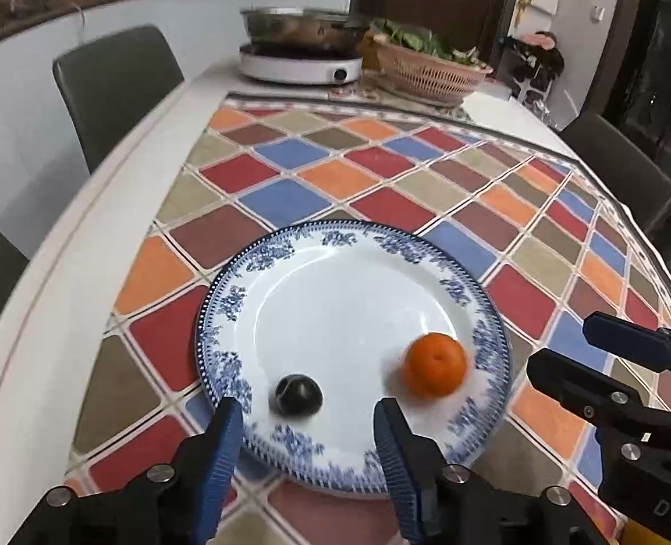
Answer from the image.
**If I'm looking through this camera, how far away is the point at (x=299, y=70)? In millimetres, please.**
560 mm.

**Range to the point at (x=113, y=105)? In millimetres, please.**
560 mm.

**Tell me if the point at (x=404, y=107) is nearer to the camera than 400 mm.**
No.

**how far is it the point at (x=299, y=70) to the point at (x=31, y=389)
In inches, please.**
23.8 in.

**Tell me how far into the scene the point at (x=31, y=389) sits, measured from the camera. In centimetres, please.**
17.0 cm.

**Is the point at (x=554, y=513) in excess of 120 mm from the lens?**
No.

